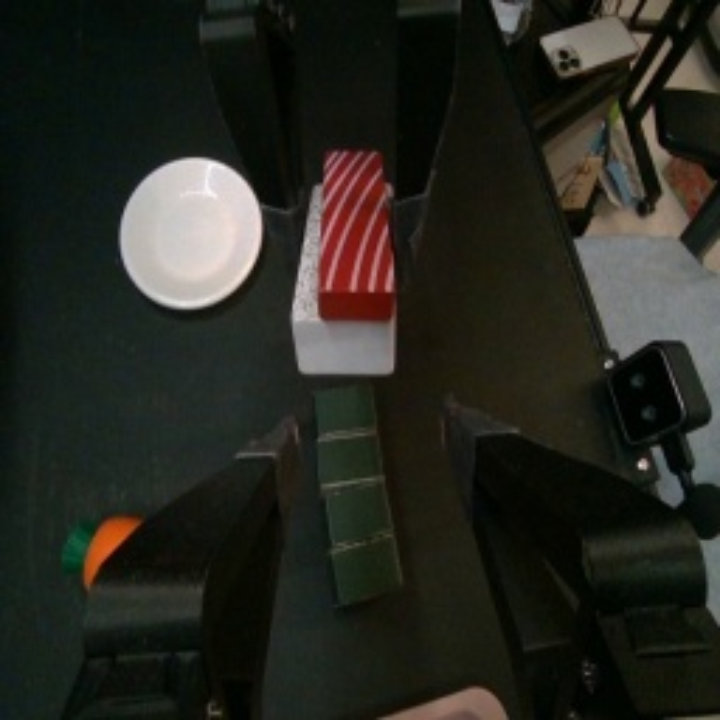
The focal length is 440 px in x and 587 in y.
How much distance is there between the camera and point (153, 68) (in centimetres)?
38.7

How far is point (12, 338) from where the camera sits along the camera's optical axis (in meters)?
0.294

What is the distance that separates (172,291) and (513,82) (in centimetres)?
37.3

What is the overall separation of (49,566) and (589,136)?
108.1cm

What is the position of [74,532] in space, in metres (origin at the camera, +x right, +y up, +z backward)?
(-0.156, -0.069, -0.237)

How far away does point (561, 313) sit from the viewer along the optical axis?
368 mm

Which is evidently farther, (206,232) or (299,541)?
(206,232)

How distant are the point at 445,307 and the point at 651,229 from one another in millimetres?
1846

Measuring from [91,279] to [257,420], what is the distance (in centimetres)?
14.5

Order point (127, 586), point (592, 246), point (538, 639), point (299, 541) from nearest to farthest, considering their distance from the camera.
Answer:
point (127, 586) → point (538, 639) → point (299, 541) → point (592, 246)

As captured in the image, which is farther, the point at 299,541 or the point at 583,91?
the point at 583,91

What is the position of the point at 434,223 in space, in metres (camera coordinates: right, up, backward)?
(0.063, 0.090, -0.378)

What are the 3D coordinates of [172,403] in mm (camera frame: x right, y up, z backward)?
(-127, -20, -295)

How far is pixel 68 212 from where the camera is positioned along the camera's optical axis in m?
0.330

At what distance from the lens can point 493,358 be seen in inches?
13.54

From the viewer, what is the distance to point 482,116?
0.433 metres

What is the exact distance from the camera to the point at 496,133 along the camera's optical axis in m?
0.428

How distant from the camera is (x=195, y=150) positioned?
14.35 inches

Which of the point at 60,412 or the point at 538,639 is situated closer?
the point at 538,639

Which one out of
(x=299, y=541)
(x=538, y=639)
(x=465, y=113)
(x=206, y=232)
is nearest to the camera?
(x=538, y=639)

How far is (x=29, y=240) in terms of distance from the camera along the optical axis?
318 millimetres

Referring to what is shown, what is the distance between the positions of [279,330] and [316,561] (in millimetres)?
124

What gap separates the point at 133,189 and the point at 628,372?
1.290ft
